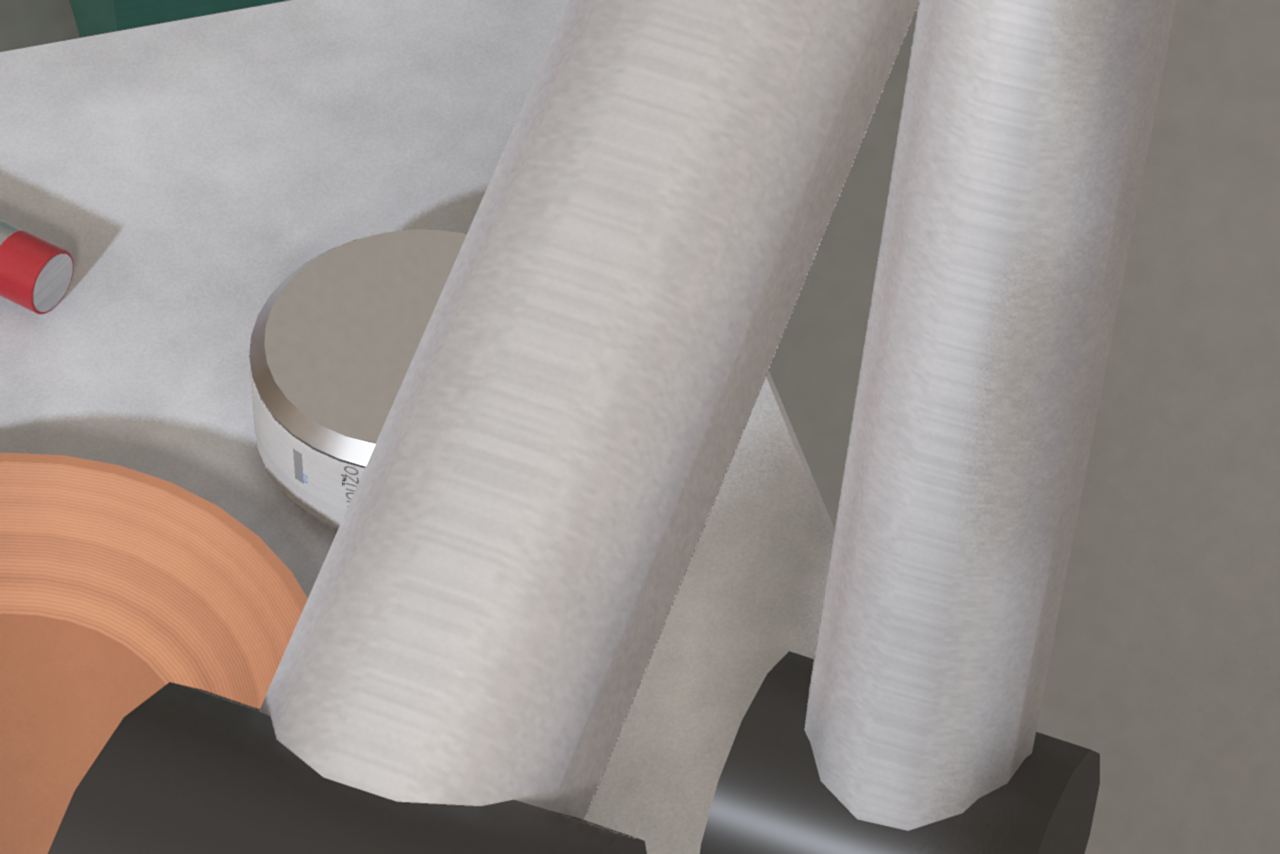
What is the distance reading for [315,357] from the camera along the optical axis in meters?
1.151

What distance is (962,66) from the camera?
2.776 ft

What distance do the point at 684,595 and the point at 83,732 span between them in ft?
0.500

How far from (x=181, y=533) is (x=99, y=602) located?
26 millimetres

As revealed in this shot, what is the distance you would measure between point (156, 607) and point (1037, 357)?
0.325 meters

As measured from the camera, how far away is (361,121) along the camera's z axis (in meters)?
1.263

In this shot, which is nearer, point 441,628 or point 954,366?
point 441,628

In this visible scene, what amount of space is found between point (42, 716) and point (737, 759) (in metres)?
0.235

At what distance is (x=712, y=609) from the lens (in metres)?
1.141

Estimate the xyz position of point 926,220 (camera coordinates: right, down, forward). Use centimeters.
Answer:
(5.4, -3.9, 86.5)

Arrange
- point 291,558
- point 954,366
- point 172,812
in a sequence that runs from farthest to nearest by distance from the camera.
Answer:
point 291,558 → point 954,366 → point 172,812

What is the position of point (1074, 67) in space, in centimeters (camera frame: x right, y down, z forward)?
(7.9, -6.5, 84.0)

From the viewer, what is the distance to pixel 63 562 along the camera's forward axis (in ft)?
3.730

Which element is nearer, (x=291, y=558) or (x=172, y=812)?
(x=172, y=812)

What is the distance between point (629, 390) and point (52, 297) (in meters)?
0.601

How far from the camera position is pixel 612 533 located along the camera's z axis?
62.5 cm

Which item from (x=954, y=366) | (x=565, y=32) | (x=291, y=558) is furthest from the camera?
(x=291, y=558)

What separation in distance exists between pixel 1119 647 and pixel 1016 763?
1.377 m

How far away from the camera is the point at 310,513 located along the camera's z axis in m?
1.156

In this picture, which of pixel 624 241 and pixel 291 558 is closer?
pixel 624 241

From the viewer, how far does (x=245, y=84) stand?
1.273 metres

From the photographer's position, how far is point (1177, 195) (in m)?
2.526

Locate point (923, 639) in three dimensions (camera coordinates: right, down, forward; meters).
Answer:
(0.056, 0.042, 0.907)
